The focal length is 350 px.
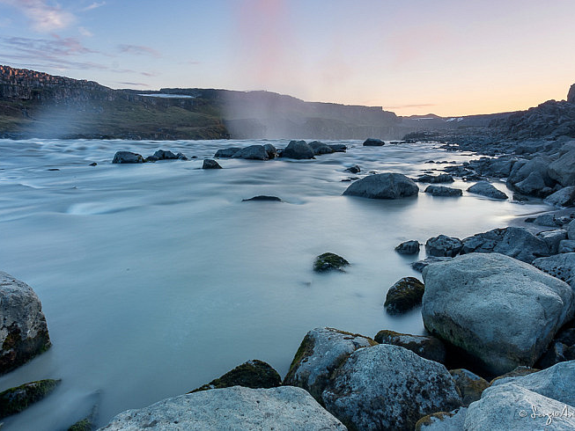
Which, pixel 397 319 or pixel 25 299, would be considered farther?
pixel 397 319

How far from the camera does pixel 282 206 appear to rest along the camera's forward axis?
345 inches

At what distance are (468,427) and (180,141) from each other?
1551 inches

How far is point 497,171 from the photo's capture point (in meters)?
13.9

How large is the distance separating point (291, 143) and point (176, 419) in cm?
1969

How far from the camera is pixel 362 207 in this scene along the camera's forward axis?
28.1 ft

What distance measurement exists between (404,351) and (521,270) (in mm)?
1528

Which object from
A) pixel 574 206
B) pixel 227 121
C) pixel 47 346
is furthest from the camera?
pixel 227 121

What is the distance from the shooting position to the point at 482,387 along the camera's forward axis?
213 centimetres

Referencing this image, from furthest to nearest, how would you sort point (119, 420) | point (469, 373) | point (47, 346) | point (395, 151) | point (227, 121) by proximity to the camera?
1. point (227, 121)
2. point (395, 151)
3. point (47, 346)
4. point (469, 373)
5. point (119, 420)

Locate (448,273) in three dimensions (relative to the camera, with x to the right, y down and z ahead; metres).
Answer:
(1.42, 0.51, 3.11)

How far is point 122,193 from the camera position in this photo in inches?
412

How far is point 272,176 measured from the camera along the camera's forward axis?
1417 centimetres

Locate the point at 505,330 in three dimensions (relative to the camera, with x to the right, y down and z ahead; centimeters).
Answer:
(156, 82, 254)

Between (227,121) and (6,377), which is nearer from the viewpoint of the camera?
(6,377)

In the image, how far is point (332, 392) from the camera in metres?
2.06

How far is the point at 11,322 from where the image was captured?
2526 mm

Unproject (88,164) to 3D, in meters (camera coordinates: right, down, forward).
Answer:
(-10.63, -2.76, 18.06)

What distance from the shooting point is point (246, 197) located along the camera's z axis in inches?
390

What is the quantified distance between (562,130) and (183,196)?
31.2m

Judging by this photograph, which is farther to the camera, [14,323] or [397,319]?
[397,319]

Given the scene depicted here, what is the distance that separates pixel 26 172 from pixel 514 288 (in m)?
17.8

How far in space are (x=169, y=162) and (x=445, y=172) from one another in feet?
45.3
